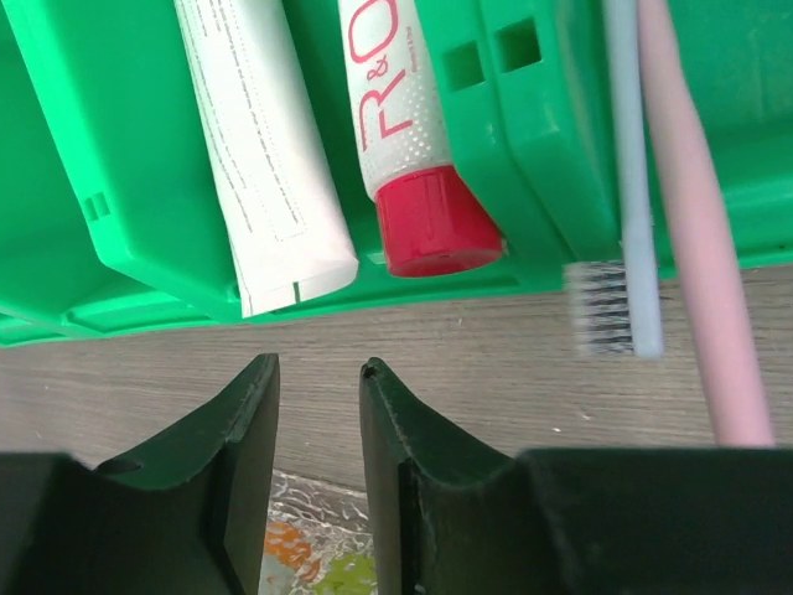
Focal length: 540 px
### right of the claw: the red-capped toothpaste tube at (440, 234)?
Yes

### Determine if the end effector, advanced 6 cm along its pointing direction, would still be short of the white toothpaste tube at (284, 217).
No

### What lateral offset separates the white toothpaste tube at (284, 217) from the gripper's fingertips? Use cm. Roughly is fine. Number only. Use signs: + is right.
-1

